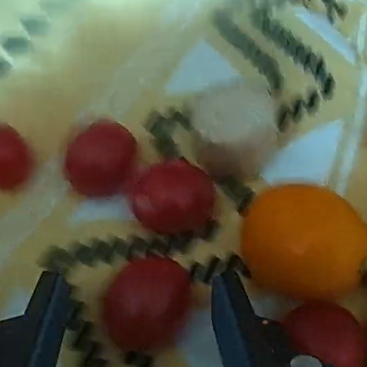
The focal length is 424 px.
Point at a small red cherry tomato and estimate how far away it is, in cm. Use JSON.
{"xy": [147, 302], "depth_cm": 11.3}
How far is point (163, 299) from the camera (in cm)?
11.3
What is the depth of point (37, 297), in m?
0.102
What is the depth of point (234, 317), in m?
0.093
